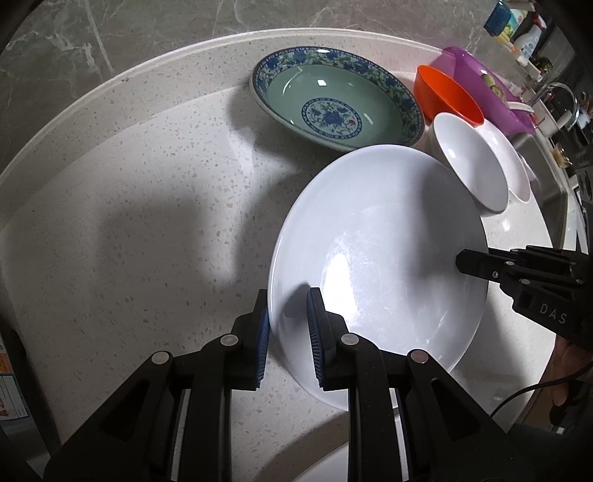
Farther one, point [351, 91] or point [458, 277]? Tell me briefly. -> Point [351, 91] is further away.
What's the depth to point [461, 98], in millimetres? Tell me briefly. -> That's 238 mm.
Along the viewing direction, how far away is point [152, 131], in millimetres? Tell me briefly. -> 196 mm or so.
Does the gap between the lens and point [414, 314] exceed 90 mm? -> yes
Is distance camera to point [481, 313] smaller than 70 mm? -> no
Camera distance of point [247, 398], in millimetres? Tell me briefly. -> Roughly 140 mm.
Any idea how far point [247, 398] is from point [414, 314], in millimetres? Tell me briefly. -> I'd say 139 mm.
